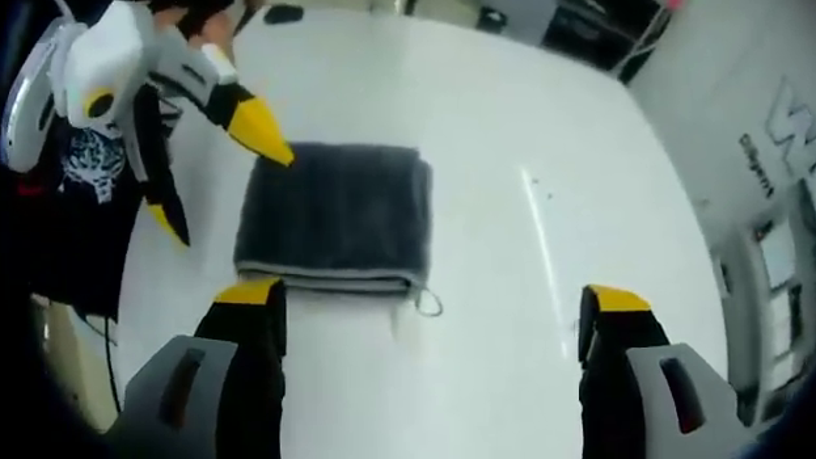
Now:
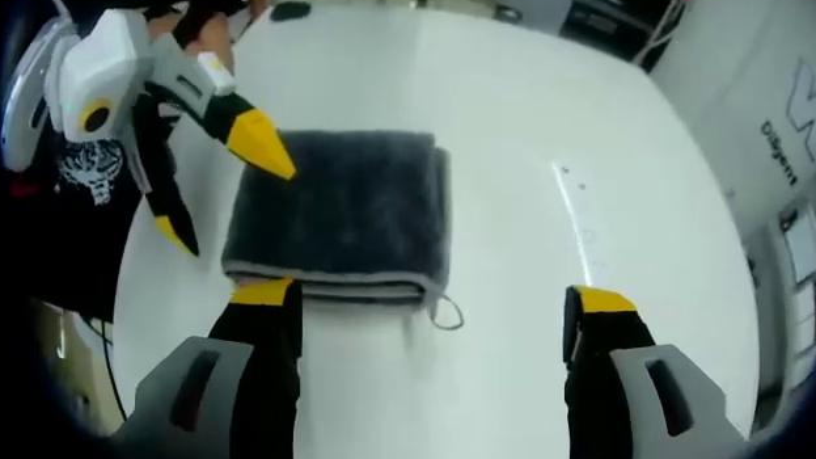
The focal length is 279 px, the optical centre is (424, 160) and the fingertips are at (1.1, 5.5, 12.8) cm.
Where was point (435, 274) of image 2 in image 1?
[419, 270]
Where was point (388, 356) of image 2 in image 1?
[377, 341]
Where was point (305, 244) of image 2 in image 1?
[307, 244]
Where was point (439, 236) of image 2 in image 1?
[422, 237]
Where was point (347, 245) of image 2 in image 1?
[343, 245]
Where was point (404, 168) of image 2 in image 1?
[392, 176]
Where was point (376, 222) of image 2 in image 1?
[368, 224]
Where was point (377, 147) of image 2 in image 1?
[369, 158]
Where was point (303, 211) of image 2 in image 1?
[304, 215]
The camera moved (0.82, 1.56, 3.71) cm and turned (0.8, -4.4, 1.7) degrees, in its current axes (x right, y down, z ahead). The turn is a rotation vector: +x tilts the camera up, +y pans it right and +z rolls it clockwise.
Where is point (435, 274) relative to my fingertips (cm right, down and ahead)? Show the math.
In image 1: (419, 270)
Lens distortion: small
Without the rotation = (419, 270) rotated by (-0.8, 4.4, -1.7) degrees = (444, 275)
Shift in x = 444 - 435 = 9 px, too small to triangulate
Depth ≈ 19.5 cm
Right of the camera ≈ 0.8 cm
Down from the camera ≈ 8.5 cm
From the fingertips = (right, down, depth) - fingertips = (0.8, 8.5, 19.5) - (1.1, 5.5, 12.8) = (-0.3, 3.0, 6.7) cm
Between the fingers? no
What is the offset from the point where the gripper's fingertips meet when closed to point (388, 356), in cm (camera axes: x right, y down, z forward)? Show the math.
In image 1: (377, 341)
Lens distortion: large, but it has little effect on this depth
Without the rotation = (377, 341) rotated by (-0.8, 4.4, -1.7) degrees = (404, 346)
Shift in x = 404 - 388 = 16 px
Pixels from centre = 404 - 424 = -20 px
Depth = (focal length * move right - pixels from centre * move ahead) / shift = (279 * 0.82 - (-20) * 3.71) / 16 = (228.78 - (-74.2)) / 16 = 302.98 / 16 = 18.9 cm
Right of the camera ≈ -3.0 cm
Down from the camera ≈ 16.3 cm
From the fingertips = (right, down, depth) - fingertips = (-3.0, 16.3, 18.9) - (1.1, 5.5, 12.8) = (-4.1, 10.8, 6.1) cm
Between the fingers? no
